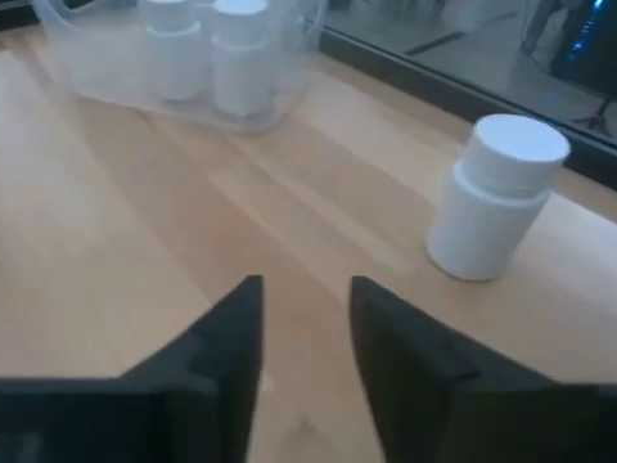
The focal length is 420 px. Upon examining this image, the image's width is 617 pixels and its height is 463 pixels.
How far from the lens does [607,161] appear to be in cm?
27.7

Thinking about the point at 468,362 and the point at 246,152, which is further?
the point at 246,152

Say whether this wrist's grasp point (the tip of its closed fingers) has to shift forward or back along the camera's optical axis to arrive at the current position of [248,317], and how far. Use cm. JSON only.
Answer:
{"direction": "back", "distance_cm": 3.0}

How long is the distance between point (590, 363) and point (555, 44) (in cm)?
219.2

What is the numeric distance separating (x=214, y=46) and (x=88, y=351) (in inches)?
8.35

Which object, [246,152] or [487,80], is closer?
[246,152]

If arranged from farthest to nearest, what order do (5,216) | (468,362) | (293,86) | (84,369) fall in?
(293,86)
(5,216)
(84,369)
(468,362)

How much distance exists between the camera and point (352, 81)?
37.2 centimetres

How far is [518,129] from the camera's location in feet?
0.61

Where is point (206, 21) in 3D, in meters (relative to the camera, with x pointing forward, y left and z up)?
(0.298, 0.074, 0.151)

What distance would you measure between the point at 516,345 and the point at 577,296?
0.05 m

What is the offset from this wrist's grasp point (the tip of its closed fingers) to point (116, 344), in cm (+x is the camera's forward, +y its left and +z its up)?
(6.3, 8.2, -2.9)

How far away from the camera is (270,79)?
293mm

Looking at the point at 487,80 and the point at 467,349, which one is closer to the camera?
the point at 467,349

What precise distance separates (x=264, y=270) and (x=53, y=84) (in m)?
0.28

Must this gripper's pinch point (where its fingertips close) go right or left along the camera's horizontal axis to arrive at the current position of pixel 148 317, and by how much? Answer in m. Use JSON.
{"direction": "left", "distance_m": 0.072}

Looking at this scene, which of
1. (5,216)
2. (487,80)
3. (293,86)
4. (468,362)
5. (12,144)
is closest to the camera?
(468,362)

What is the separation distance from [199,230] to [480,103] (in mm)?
228

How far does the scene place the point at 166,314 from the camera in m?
0.19

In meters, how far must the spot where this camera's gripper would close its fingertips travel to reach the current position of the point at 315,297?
0.09

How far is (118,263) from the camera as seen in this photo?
0.20 metres

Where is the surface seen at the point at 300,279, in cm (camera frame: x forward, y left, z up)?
(20.7, 0.5, -2.4)

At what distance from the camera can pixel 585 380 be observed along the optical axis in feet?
0.59

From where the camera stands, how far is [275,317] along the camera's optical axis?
19.0 centimetres

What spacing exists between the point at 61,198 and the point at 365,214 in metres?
0.18

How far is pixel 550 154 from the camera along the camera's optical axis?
0.578 feet

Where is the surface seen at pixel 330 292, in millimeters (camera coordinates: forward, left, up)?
(203, -10, -29)
